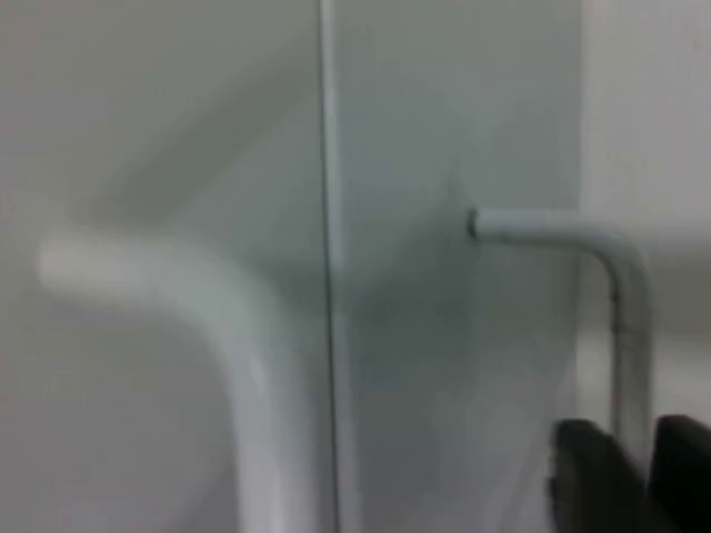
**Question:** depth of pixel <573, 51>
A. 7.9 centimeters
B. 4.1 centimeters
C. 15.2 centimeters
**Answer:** C

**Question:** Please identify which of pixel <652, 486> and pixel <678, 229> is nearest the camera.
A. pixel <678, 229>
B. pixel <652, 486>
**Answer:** B

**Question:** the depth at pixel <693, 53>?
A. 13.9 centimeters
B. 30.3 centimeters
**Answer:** A

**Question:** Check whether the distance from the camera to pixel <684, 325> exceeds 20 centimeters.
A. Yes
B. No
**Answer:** B

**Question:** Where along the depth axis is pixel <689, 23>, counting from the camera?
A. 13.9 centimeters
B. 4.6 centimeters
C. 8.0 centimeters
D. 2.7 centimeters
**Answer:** A

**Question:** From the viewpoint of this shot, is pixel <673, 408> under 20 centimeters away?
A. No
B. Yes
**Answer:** B

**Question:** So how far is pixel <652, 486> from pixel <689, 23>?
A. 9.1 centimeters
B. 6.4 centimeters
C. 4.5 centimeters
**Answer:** A

